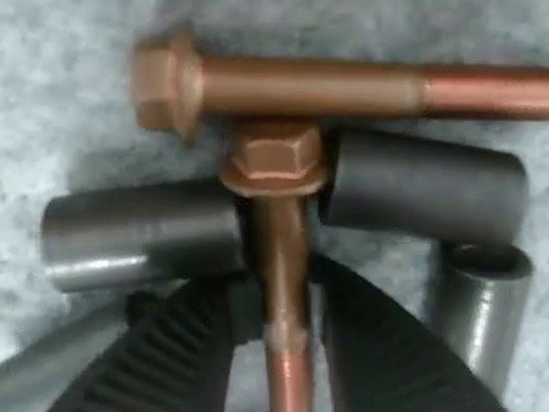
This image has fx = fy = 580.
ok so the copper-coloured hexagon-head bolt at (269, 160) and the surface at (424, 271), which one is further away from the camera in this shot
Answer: surface at (424, 271)
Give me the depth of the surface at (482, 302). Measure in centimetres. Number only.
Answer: 11
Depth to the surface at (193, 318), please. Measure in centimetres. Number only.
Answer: 10
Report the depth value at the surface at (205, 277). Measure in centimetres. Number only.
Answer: 11
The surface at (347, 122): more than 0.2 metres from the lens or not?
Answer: No.
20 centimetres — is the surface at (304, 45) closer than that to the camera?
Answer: Yes.
